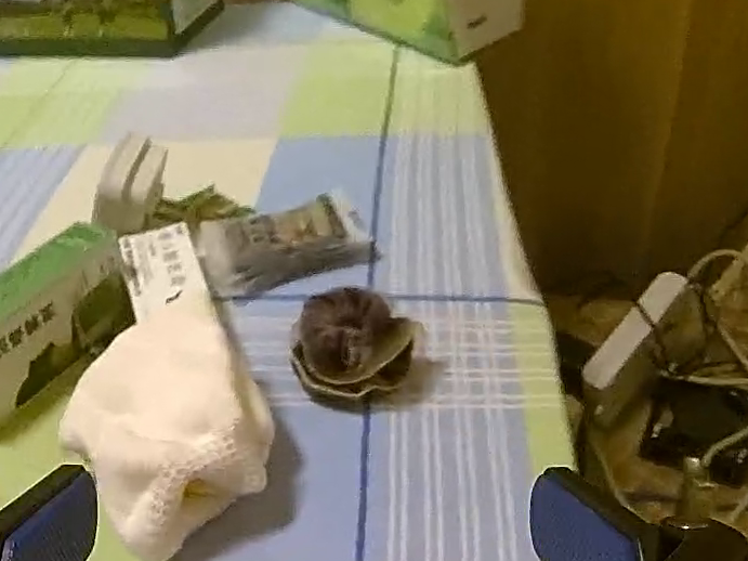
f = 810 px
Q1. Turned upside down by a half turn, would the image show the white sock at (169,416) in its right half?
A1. yes

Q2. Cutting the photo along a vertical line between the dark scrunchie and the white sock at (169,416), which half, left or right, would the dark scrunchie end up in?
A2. right

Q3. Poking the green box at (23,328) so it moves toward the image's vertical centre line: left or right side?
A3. left

